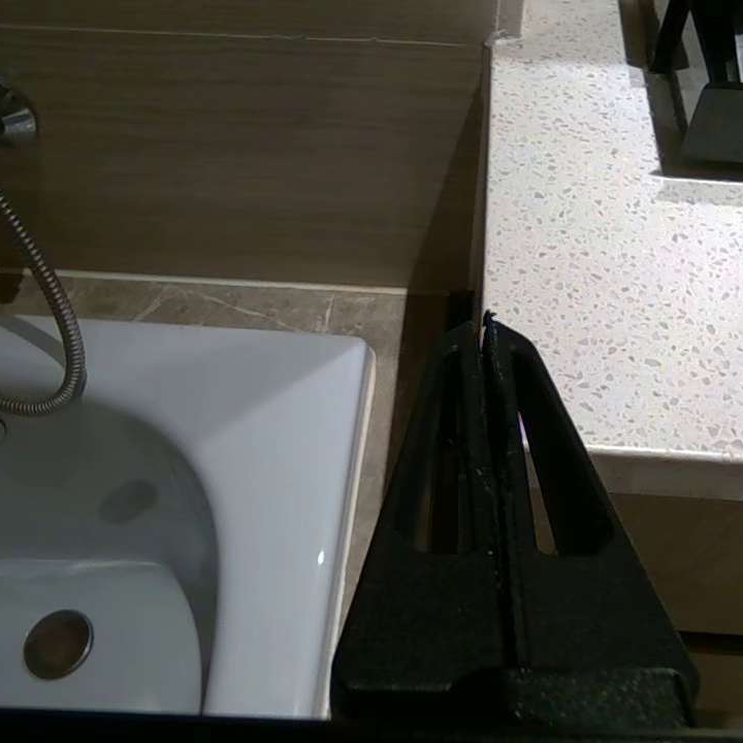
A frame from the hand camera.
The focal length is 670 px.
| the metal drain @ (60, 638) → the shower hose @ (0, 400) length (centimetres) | 20.9 |
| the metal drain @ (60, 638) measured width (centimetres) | 5.8 |
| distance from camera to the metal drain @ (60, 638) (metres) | 0.550 |
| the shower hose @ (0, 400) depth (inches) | 19.0 |
